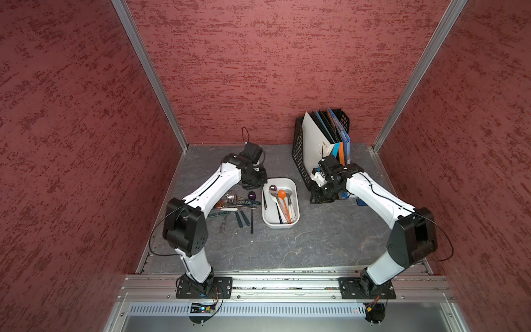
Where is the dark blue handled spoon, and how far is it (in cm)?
(273, 188), 101.4 cm
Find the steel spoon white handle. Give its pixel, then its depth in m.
(288, 192), 1.010 m
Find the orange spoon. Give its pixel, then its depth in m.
(281, 194), 0.996 m
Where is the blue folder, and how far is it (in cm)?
(346, 140), 84.6 cm
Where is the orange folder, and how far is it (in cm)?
(341, 149), 87.4 cm
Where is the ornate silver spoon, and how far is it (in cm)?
(221, 229), 89.7 cm
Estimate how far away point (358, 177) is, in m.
0.59
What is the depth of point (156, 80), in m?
0.92
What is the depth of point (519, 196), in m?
0.55
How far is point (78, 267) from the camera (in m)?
0.58
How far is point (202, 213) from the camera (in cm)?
45.9
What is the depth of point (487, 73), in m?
0.63
